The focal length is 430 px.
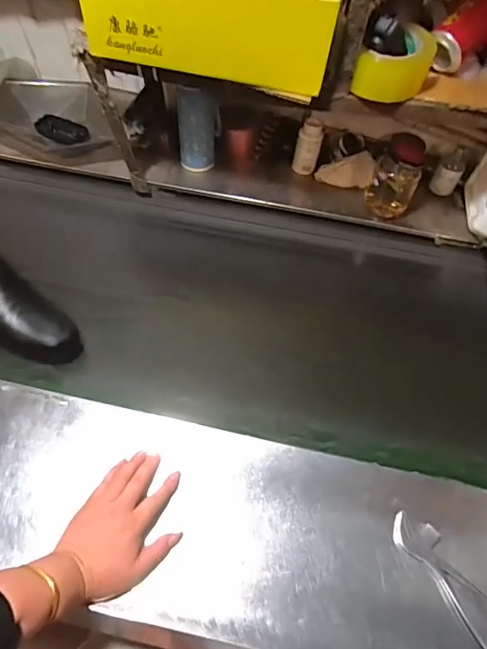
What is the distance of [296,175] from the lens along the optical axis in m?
0.913

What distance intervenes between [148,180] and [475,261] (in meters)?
0.673

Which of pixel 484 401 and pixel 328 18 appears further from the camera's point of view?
pixel 484 401

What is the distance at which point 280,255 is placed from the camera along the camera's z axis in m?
0.869

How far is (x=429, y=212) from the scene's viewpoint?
0.904m

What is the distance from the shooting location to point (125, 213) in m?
0.866

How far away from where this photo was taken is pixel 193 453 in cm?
57.6

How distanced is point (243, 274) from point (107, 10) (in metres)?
0.472

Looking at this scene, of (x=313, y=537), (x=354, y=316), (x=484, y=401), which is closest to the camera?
(x=313, y=537)

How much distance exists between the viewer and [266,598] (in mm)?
481

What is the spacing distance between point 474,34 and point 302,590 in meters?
0.750

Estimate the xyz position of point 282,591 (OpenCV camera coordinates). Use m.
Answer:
(0.044, 0.301, 0.487)

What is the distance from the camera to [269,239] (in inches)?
34.29

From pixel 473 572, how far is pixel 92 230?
0.807 meters

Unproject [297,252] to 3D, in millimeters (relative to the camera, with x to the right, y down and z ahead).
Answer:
(108, -143, 863)

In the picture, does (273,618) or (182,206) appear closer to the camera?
(273,618)

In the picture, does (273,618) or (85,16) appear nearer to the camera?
(273,618)

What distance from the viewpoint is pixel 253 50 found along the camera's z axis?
0.575 m

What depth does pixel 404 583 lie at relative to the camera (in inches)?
19.75

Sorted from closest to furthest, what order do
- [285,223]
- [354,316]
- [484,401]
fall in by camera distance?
[484,401] < [354,316] < [285,223]

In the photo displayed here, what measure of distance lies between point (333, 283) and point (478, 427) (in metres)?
0.345

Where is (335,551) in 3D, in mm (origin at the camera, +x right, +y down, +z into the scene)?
(109, 271, 515)

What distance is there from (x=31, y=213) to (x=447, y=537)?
0.863m
